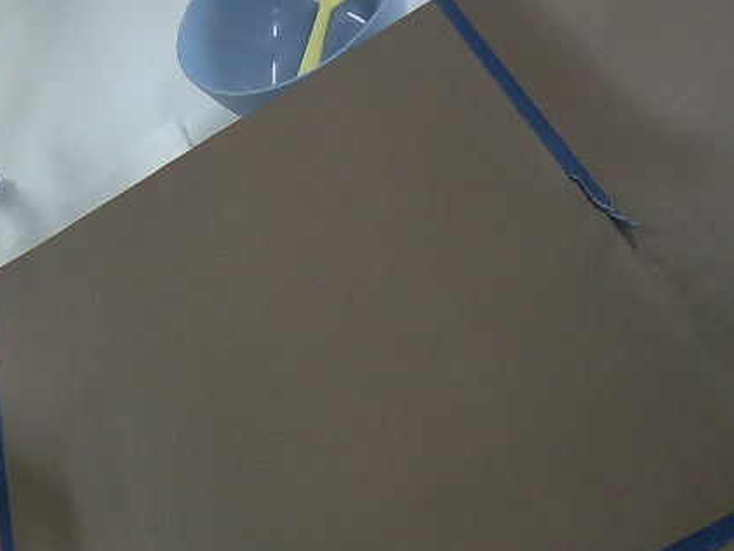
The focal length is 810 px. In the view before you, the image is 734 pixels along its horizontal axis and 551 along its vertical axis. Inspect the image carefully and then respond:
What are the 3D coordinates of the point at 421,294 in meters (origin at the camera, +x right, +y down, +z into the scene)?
(0.031, 0.011, 0.453)

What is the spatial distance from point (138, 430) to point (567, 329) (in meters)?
0.26

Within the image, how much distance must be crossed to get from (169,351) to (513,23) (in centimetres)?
30.2

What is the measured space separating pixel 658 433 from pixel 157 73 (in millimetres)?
646

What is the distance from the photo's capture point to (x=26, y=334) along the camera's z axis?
0.56m

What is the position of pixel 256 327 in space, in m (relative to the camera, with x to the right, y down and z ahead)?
(-0.066, 0.032, 0.487)

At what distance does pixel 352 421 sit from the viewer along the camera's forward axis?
430 millimetres

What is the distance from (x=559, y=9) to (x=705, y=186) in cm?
16.7

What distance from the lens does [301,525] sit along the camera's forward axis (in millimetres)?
411

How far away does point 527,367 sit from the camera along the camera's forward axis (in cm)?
40.6

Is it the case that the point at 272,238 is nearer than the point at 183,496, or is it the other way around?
the point at 183,496

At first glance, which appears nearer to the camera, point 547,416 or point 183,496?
point 547,416

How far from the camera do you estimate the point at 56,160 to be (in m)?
0.83

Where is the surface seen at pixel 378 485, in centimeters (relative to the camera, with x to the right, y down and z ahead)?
(0.6, 10.7, 40.5)

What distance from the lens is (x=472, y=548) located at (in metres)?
0.37

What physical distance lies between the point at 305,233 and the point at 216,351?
92 mm

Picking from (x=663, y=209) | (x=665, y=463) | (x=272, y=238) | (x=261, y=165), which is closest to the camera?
(x=665, y=463)

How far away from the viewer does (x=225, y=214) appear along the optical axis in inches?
21.51

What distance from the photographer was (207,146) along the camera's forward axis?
1.927 feet

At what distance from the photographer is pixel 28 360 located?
55.0 centimetres

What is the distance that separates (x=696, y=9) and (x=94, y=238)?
0.42m

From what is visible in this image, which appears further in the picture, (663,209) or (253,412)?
(253,412)

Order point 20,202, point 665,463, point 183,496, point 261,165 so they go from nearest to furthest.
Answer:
1. point 665,463
2. point 183,496
3. point 261,165
4. point 20,202
